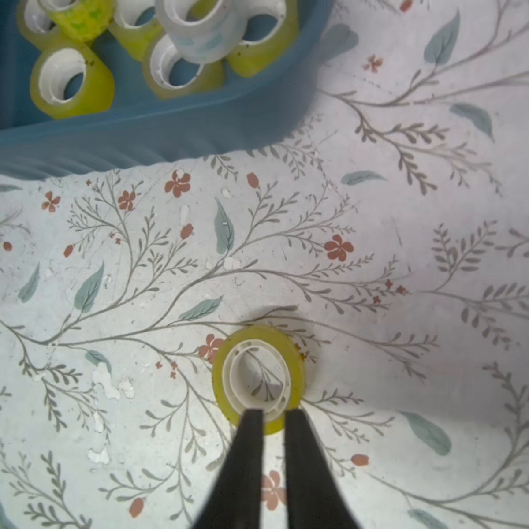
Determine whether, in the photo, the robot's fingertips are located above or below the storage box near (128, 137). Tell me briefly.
The robot's fingertips appear below the storage box near (128, 137) in the photo.

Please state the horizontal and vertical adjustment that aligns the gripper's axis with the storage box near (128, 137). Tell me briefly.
Shift it 0.068 m left and 0.074 m up.

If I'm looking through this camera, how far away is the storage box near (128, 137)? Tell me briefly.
Around 0.137 m.

